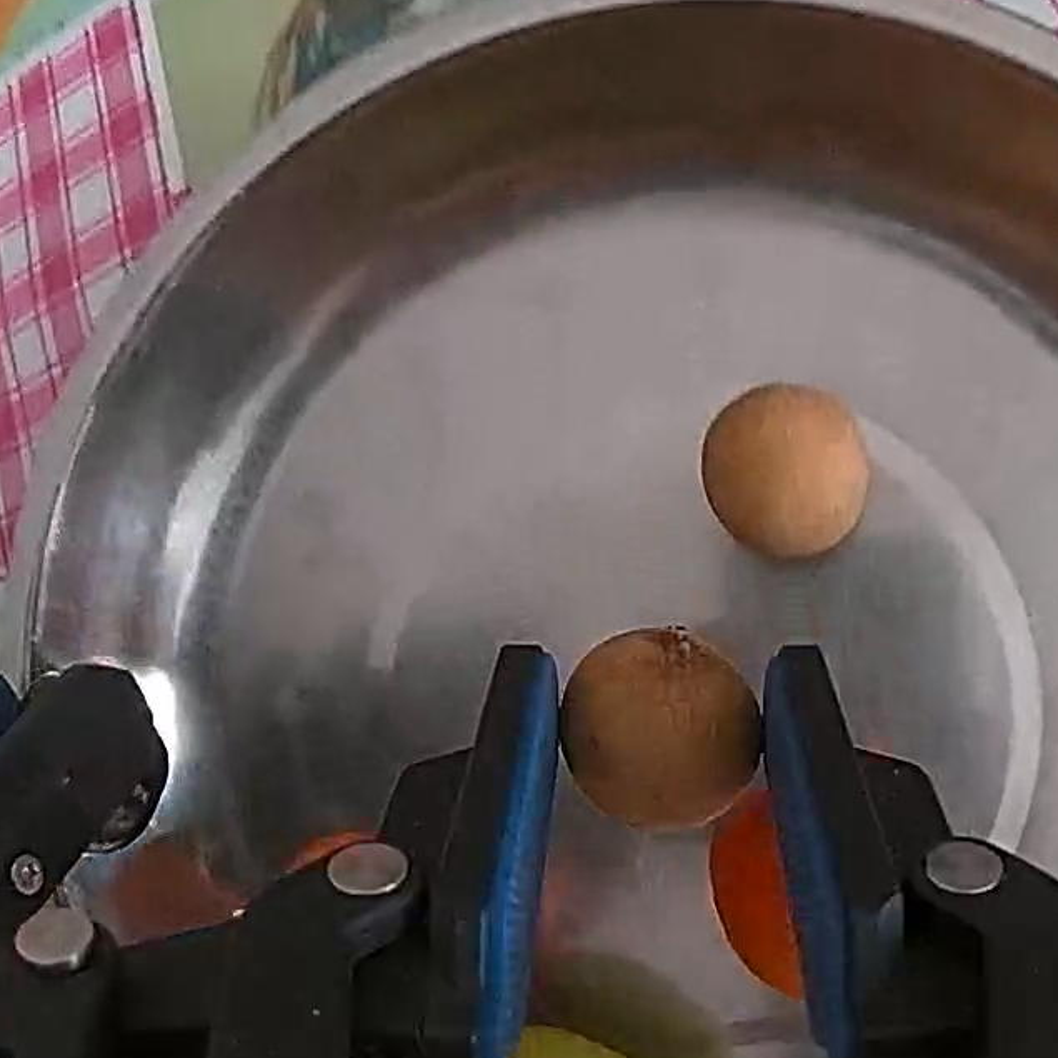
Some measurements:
With x growing to the right, is centre_x minus the tan round fruit at pixel (783, 472)'s x less than zero?
Answer:
Yes
Is it false that the orange at pixel (755, 897) sits left of the photo's centre?
Answer:
Yes
The tan round fruit at pixel (783, 472) should sit in the middle of the final image. Trimming is not allowed, only adding canvas: which side, right or left?
Answer:
Right
Suppose the gripper picks items starting from the bottom of the frame and working up. Which of the round brown fruit at pixel (658, 725) or the tan round fruit at pixel (783, 472) does it pick second?
Answer:
The tan round fruit
Ignoring the half of the frame that the orange at pixel (755, 897) is missing from, which half remains to look at, left or right?
Answer:
Right
